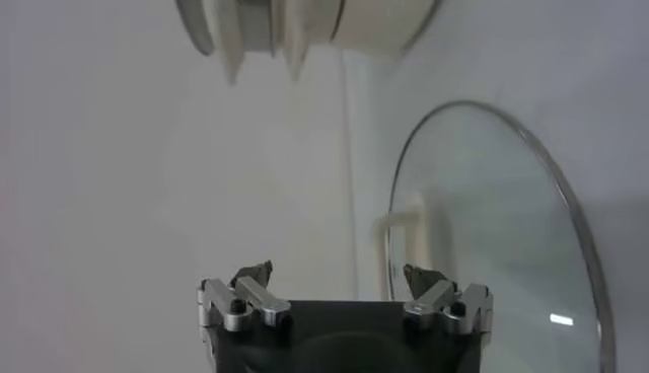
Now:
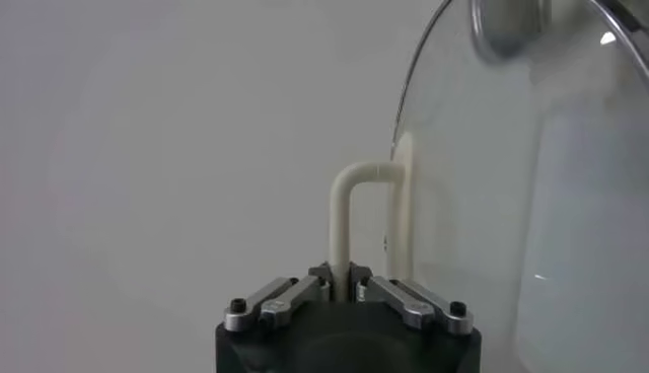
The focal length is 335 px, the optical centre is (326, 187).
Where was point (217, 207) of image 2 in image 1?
[24, 254]
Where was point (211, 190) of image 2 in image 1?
[16, 235]
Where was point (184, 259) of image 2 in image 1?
out of view
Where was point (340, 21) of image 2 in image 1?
[154, 62]
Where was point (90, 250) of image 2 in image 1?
out of view
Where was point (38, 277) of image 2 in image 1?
out of view
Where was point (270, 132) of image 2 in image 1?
[87, 167]
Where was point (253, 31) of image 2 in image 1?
[64, 74]
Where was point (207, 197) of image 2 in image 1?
[11, 244]
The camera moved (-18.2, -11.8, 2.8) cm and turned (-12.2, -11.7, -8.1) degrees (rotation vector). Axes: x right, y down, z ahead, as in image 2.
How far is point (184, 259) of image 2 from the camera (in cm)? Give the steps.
Same point in image 1: out of view, so can't triangulate
Estimated depth ≈ 63.0 cm
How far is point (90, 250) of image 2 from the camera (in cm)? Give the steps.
Same point in image 1: out of view, so can't triangulate
Estimated depth ≈ 63.5 cm
